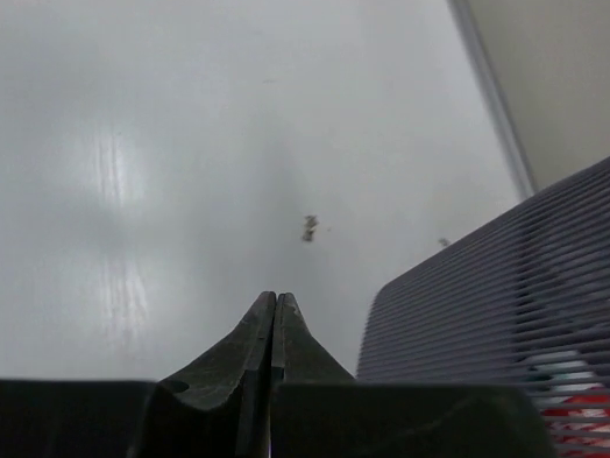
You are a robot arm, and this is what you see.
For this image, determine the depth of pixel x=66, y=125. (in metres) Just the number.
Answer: 0.40
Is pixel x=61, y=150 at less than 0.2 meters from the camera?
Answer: No
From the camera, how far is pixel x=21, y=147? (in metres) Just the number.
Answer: 0.38
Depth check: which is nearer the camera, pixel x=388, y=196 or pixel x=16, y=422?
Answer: pixel x=16, y=422
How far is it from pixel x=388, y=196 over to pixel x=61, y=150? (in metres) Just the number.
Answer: 0.33
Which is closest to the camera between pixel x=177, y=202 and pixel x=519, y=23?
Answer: pixel x=177, y=202
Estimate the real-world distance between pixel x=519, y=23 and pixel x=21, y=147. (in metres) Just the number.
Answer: 0.64
